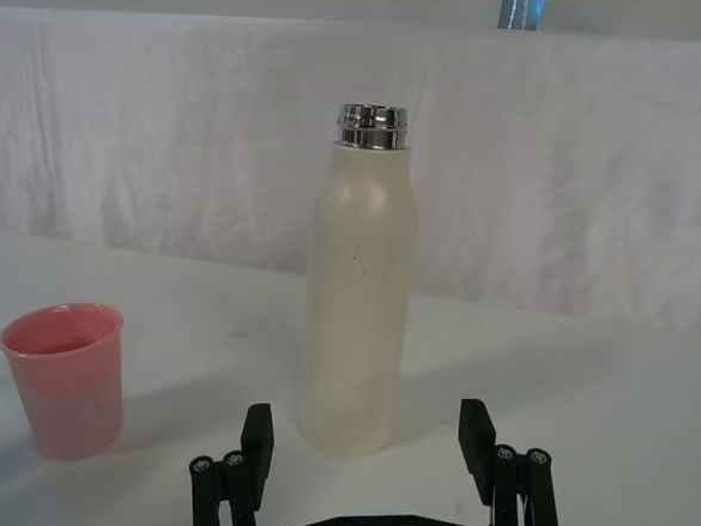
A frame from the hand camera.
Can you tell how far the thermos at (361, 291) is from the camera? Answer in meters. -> 0.277 meters
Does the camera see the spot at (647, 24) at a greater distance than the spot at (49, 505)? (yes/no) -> Yes
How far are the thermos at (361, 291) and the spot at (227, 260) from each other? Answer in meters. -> 0.461 meters
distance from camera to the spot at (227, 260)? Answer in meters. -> 0.697 meters
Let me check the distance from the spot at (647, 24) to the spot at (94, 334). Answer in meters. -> 0.836 meters
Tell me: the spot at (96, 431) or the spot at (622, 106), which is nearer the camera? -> The spot at (96, 431)
